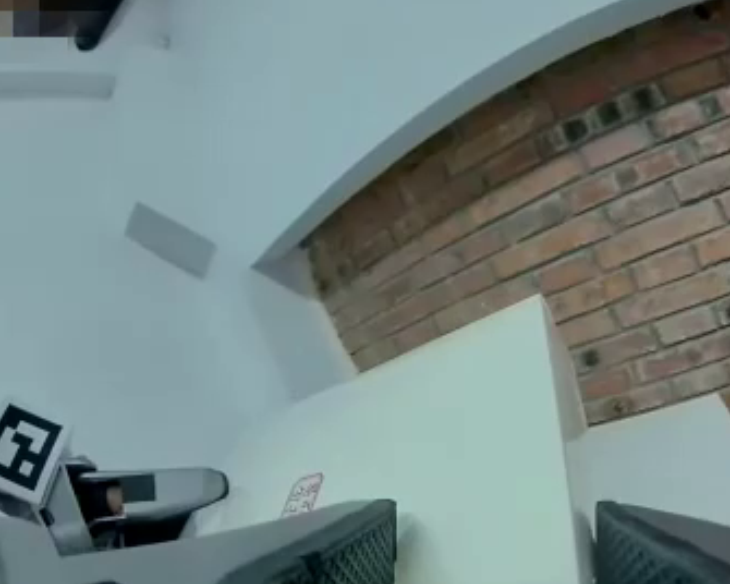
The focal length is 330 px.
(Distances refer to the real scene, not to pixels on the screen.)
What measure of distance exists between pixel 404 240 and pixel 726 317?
72.7 cm

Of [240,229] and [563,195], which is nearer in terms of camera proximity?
[563,195]

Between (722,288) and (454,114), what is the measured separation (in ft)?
2.025

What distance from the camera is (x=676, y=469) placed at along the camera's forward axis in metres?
0.305

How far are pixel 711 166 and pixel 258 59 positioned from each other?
1.027 m

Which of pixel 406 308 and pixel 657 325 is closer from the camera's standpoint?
pixel 657 325

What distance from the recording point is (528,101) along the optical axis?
57.0 centimetres

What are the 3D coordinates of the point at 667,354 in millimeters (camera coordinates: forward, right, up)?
(444, 573, -111)

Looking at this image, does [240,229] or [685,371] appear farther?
[240,229]

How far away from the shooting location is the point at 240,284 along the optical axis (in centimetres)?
89.6

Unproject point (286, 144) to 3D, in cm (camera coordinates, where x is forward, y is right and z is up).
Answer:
(75.0, -18.6, 32.6)

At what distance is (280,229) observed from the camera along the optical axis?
805mm

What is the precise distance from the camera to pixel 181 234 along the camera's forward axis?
85.1 cm

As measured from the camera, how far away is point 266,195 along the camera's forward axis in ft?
2.664

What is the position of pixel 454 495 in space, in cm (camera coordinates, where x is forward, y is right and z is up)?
(9.7, 2.7, -7.0)

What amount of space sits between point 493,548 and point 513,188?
668mm

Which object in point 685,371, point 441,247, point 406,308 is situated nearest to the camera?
point 685,371

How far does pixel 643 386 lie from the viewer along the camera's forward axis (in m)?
0.480

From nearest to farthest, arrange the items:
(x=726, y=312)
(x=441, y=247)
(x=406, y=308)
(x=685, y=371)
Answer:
(x=726, y=312), (x=685, y=371), (x=441, y=247), (x=406, y=308)

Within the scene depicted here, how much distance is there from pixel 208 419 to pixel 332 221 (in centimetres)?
57.9

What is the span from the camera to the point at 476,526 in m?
0.085

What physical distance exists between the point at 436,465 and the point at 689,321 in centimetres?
64.5

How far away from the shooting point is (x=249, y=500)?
0.600ft
